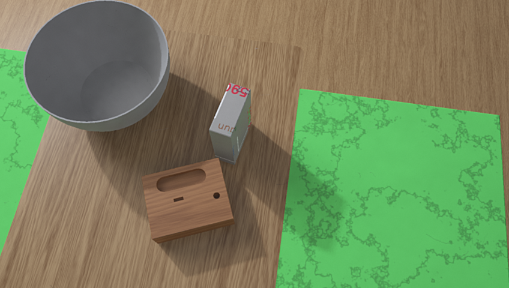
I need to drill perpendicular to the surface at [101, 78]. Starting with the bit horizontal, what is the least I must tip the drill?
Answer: 90 degrees
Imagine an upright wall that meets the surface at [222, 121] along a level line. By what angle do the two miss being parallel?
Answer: 90 degrees
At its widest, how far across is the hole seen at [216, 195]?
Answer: 0.8 cm
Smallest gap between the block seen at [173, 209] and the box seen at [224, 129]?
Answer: 0.7 cm
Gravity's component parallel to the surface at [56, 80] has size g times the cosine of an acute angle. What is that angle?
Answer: 28 degrees
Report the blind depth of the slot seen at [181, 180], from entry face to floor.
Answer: 0.7 cm
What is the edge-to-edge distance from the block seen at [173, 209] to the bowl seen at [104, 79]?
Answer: 6.3 cm
